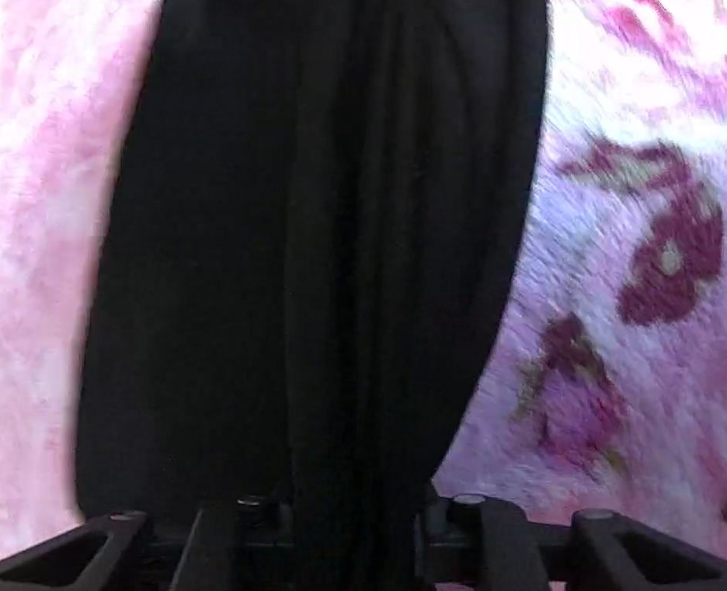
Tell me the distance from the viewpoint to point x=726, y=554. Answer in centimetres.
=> approximately 14.1 cm
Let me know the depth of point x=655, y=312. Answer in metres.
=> approximately 0.172 m
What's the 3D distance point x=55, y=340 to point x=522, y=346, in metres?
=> approximately 0.316 m
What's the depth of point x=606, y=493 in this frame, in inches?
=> approximately 6.6 in
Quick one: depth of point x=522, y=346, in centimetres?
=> approximately 19.3 cm
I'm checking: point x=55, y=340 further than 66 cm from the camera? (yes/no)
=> no
